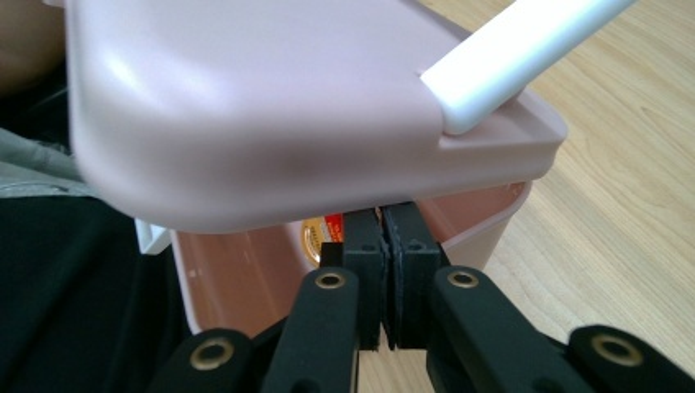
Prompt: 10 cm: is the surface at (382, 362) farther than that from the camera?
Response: Yes

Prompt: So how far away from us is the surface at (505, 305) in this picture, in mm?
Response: 62 mm.

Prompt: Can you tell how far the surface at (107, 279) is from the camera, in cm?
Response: Roughly 27.6 cm from the viewpoint.

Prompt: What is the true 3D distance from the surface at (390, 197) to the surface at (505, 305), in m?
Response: My estimate is 0.040 m.

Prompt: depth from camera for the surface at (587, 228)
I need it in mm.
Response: 261 mm.

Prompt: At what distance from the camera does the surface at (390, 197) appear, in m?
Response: The surface at (390, 197) sits about 0.094 m away.

